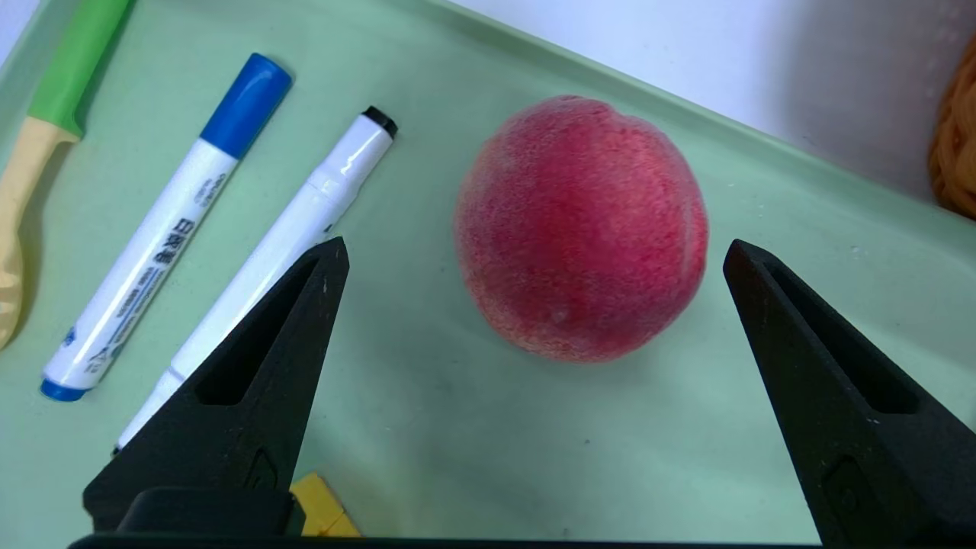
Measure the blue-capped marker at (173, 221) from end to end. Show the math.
Physical span ~ 14.3 cm
Endpoints: (55, 400), (277, 65)
Span in pixels = sqrt((277 - 55)**2 + (400 - 65)**2) = 402 px
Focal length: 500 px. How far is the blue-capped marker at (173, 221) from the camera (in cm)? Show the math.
Distance from the camera = focal length * physical span / span in pixels = 500 * 14.3 / 402 = 17.8 cm
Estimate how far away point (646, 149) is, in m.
0.109
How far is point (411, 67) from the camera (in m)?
0.192
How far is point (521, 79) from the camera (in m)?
0.189
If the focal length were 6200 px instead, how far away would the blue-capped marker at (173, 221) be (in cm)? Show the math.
Distance from the camera = focal length * physical span / span in pixels = 6200 * 14.3 / 402 = 220.5 cm
